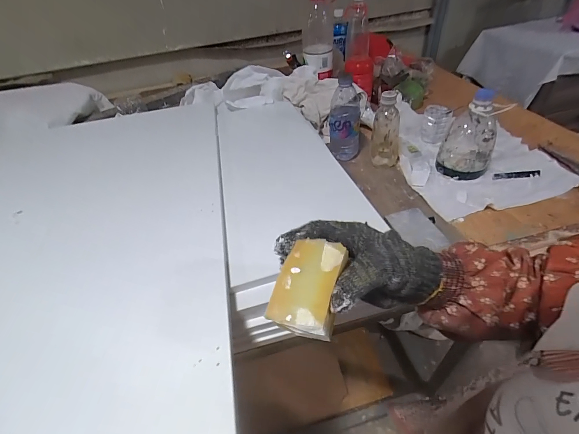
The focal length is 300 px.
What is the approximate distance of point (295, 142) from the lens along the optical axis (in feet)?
2.77

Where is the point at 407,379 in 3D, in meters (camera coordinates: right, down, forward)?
(0.432, 0.593, 1.093)

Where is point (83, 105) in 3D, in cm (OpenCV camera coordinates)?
(-66.5, -35.9, 96.6)

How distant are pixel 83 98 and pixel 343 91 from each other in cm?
85.7

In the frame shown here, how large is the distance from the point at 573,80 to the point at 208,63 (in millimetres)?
1460

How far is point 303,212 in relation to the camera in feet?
3.20

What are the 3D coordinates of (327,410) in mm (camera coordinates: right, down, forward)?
(137, 697, 1077)

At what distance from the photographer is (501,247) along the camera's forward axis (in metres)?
0.51

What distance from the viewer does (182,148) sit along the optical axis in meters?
0.94

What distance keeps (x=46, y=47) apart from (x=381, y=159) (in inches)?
74.23

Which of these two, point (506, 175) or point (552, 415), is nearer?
point (552, 415)

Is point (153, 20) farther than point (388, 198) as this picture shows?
Yes

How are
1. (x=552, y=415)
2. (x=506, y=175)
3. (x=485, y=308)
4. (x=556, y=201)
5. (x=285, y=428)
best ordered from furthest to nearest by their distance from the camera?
1. (x=285, y=428)
2. (x=506, y=175)
3. (x=556, y=201)
4. (x=485, y=308)
5. (x=552, y=415)

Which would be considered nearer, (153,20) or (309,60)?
(309,60)

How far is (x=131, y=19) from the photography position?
1.33m

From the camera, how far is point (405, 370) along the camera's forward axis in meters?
1.10

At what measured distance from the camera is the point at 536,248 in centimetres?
51.1

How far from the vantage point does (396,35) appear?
1317 millimetres

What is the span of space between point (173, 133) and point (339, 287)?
0.82m

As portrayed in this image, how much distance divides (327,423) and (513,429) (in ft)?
3.35

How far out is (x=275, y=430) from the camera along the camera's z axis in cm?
103.1

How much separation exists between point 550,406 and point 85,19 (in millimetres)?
1957

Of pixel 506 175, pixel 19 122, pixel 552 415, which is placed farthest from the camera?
pixel 19 122
